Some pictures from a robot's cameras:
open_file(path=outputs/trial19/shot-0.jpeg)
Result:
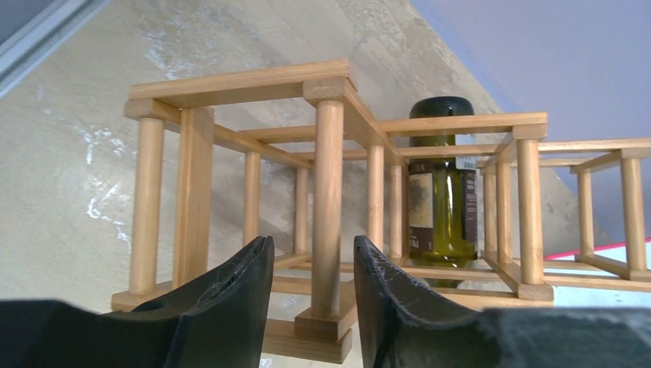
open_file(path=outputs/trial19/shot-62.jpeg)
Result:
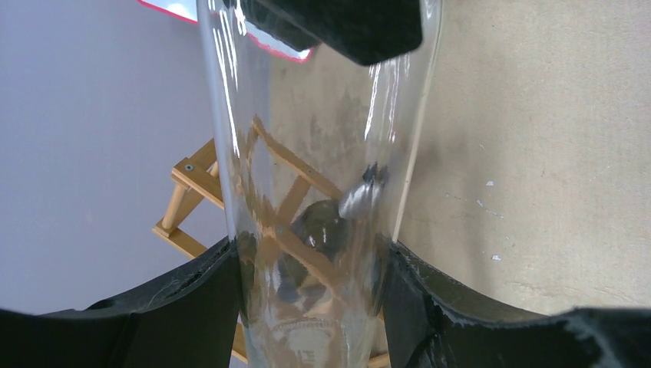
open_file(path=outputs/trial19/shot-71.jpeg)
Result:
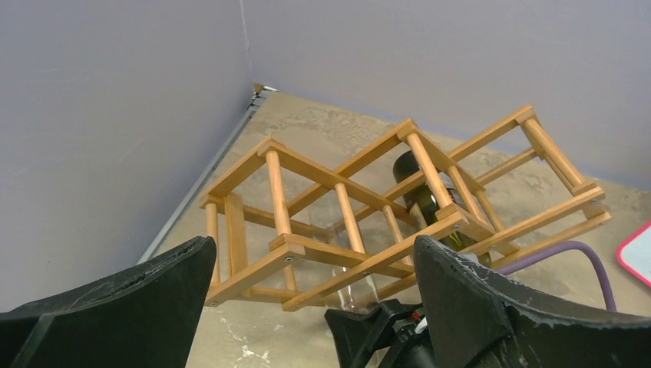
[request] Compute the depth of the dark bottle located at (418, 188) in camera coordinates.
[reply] ~47.4 cm.
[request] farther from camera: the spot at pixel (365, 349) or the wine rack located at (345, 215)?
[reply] The wine rack located at (345, 215).
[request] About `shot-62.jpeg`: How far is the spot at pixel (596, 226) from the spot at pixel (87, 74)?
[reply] ~67.9 cm.
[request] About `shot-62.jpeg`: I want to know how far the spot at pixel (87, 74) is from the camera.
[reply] ~51.5 cm.
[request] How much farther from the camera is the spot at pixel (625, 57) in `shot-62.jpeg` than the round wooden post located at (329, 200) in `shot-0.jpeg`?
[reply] 9.6 cm.
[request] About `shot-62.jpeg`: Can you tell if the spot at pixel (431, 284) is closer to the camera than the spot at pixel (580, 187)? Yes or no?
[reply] Yes.
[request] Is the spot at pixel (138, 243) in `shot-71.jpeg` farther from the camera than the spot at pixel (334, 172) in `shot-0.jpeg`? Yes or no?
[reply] Yes.
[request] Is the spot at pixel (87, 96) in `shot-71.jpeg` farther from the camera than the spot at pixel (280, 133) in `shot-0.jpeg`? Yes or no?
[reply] Yes.
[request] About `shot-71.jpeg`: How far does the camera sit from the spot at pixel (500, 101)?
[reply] ~59.8 cm.
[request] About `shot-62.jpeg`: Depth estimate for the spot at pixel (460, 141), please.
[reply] ~34.1 cm.
